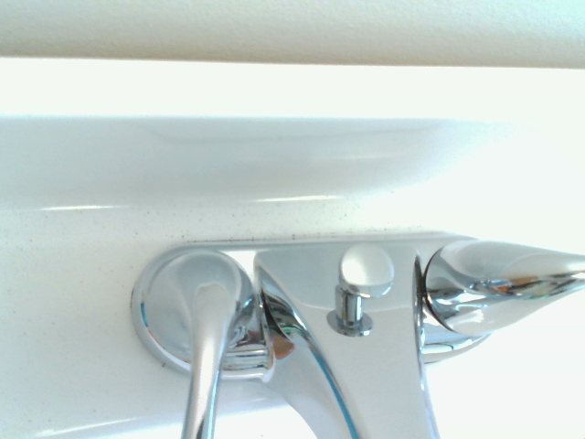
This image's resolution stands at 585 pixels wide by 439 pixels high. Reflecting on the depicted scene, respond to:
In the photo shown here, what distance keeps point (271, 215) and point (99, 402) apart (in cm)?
8.9

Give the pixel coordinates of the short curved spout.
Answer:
(375,385)

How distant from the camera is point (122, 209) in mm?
202

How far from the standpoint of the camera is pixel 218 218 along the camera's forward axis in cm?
21.0

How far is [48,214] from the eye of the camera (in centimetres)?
19.5

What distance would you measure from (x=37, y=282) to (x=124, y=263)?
2.9cm

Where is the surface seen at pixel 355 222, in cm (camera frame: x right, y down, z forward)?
(2.5, 0.3, 22.5)

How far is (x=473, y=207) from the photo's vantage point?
9.49 inches

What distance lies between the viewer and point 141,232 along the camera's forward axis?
202mm

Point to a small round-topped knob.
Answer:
[366,270]

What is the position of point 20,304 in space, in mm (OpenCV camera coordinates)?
(-92, 30, 188)

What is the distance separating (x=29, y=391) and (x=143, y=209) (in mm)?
71

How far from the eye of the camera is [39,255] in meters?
0.192

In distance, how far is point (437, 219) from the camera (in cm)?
23.6

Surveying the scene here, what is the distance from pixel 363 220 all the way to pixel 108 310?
0.338ft

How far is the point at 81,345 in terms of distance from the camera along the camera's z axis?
7.49 inches
